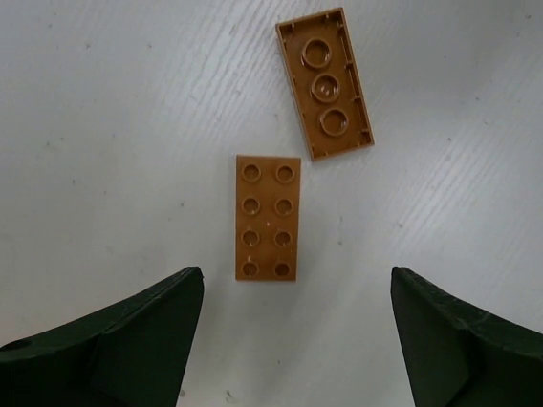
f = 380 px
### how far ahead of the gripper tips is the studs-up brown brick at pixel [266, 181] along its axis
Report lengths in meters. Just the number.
0.053

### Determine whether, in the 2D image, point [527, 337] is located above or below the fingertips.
below

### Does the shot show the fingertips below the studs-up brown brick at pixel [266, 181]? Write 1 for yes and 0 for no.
1

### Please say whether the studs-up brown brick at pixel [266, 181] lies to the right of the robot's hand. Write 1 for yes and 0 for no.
0

